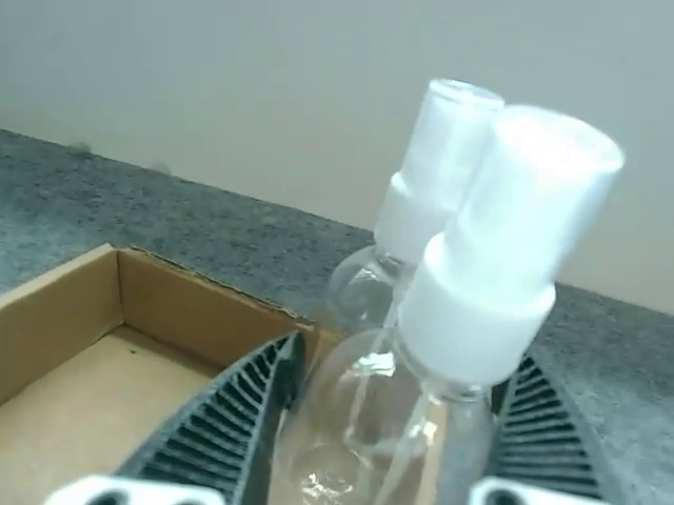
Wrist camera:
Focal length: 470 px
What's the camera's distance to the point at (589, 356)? 28.4 centimetres
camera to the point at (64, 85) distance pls 34.4 centimetres
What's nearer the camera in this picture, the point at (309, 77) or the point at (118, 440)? the point at (118, 440)
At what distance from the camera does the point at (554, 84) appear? 29.8 centimetres
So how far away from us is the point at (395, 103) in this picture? 31.7 centimetres
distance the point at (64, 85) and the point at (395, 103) 23.9 centimetres
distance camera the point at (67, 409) 17.5 centimetres
